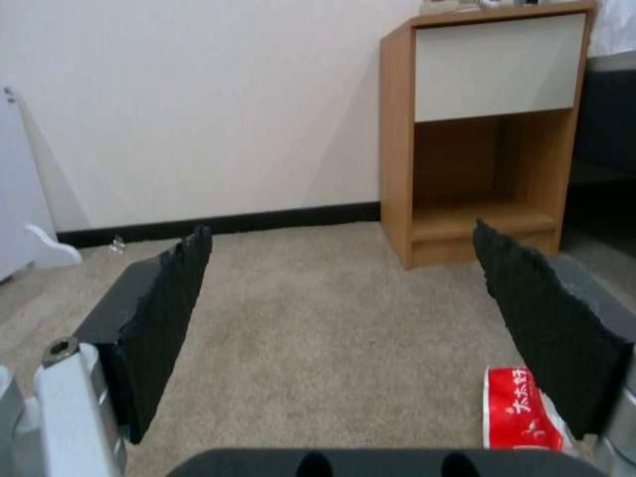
Q: distance between the packet at (517, 411) and the spot at pixel (138, 226) in mm? Reply in plain English.
Answer:
Straight-line distance, the packet at (517, 411) to the spot at pixel (138, 226): 1116 millimeters.
Judging by depth only, is the spot at pixel (364, 30) nearer to the viewer than the packet at (517, 411)? (yes/no)
Answer:
No.
Less than 700 millimeters between the lens and the spot at pixel (59, 183)? (yes/no)
Answer:
No.
